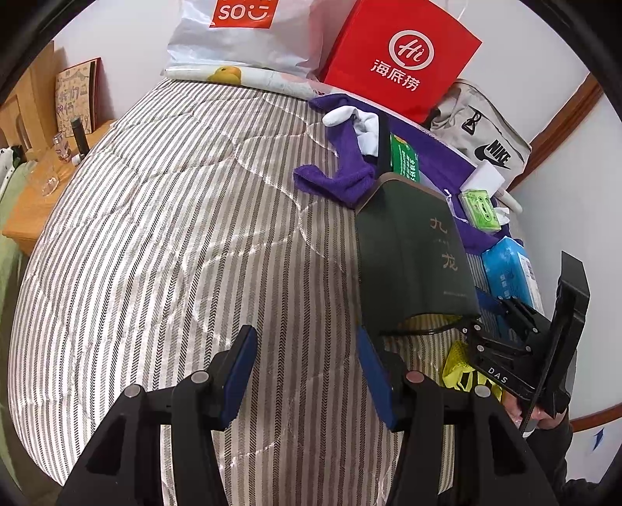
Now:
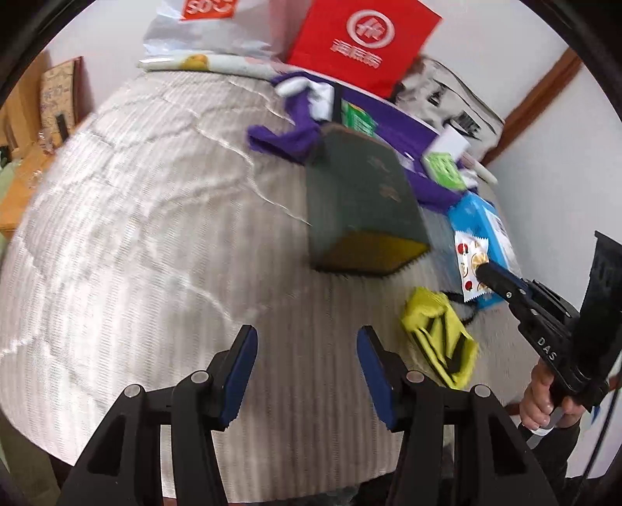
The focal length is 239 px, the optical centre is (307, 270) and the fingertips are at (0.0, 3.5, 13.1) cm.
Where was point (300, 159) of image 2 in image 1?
[351, 204]
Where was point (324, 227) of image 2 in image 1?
[383, 295]
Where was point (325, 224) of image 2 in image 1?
[384, 291]
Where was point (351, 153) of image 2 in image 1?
[411, 211]
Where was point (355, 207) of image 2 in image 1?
[416, 277]
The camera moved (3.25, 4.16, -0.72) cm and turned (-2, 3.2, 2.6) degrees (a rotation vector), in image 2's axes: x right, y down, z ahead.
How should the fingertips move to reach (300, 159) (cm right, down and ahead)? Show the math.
Match in image 1: (351, 204)
Lens distortion: too large to triangulate
Estimated depth ≈ 22.3 cm
Right of the camera ≈ -0.7 cm
Down from the camera ≈ -11.2 cm
Offset = (right, down, depth) - fingertips = (-0.7, -11.2, 22.3) - (0.0, 3.5, 13.1) = (-0.7, -14.7, 9.2) cm
If I closed now, would that point be between the fingertips? no
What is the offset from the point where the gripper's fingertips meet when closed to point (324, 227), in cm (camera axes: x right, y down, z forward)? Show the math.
Match in image 1: (383, 295)
Lens distortion: small
Corrected for the turn = (383, 295) rotated by (2, -3.2, -2.6) degrees = (369, 283)
Disparity in y = 283 - 227 = 56 px
Pixels from centre = 283 - 270 = 13 px
Depth = (focal length * move down - pixels from centre * move ahead) / disparity = (239 * 4.16 - 13 * (-0.72)) / 56 = (994.24 - (-9.36)) / 56 = 1003.6 / 56 = 17.9 cm
Right of the camera = (x - centre x) * depth / focal length = (324 - 307) * 17.9 / 239 = 1.3 cm
Down from the camera = (y - centre y) * depth / focal length = (227 - 270) * 17.9 / 239 = -3.2 cm
Offset = (right, down, depth) - fingertips = (1.3, -3.2, 17.9) - (0.0, 3.5, 13.1) = (1.3, -6.7, 4.8) cm
If I closed now, would that point be between the fingertips? no
